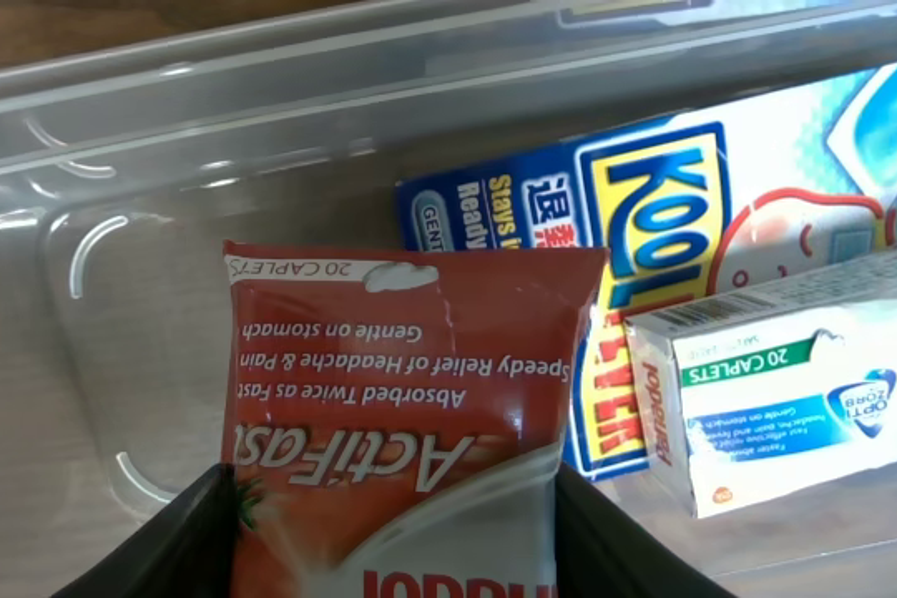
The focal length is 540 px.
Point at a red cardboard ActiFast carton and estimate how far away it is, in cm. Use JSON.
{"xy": [404, 382], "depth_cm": 8.2}
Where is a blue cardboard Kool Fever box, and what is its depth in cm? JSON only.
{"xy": [670, 198], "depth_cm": 14.1}
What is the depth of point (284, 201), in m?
0.170
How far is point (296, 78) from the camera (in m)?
0.165
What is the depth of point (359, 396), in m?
0.083
